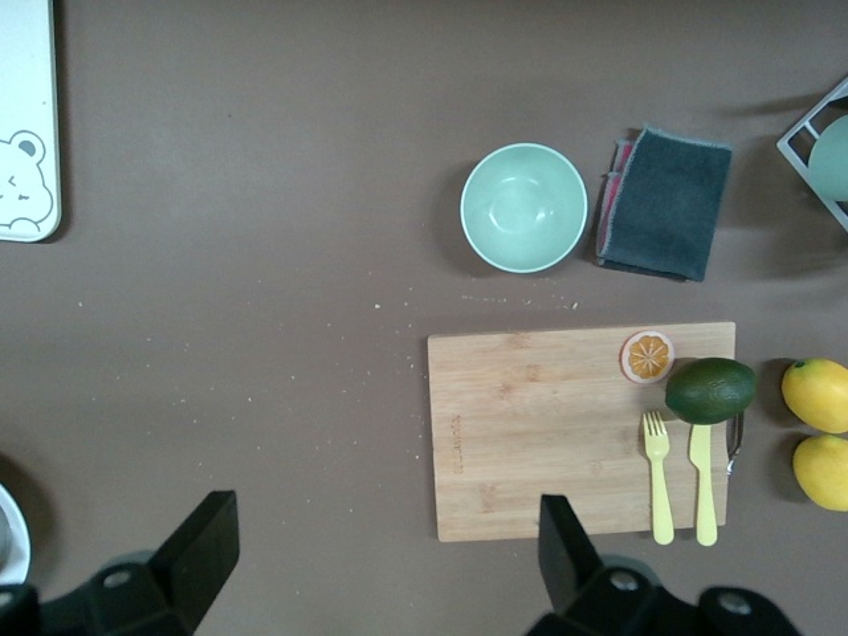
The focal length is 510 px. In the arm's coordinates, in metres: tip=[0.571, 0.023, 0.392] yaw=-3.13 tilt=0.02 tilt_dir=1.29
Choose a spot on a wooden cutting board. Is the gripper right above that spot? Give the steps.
Wooden cutting board: at (534, 410)
Where the gripper would land: (415, 326)
Offset right in the image ≈ 0.126 m
Offset up in the image ≈ -0.091 m
Image right, in the arm's axes = (cos(yaw), sin(yaw)) = (cos(-3.13), sin(-3.13)) = (-1.000, -0.012)
Image up, in the arm's axes = (-sin(yaw), cos(yaw)) = (0.012, -1.000)
Move = offset right × image right + offset up × image up = 0.126 × (-1.000, -0.012) + (-0.091) × (0.012, -1.000) = (-0.127, 0.089) m
New position = tip + move = (0.571, 0.023) + (-0.127, 0.089) = (0.444, 0.112) m
Distance to move = √((-0.127)² + 0.089²) = 0.155 m
Lined up (within 0.02 m)? 0.155 ≥ 0.02, so no
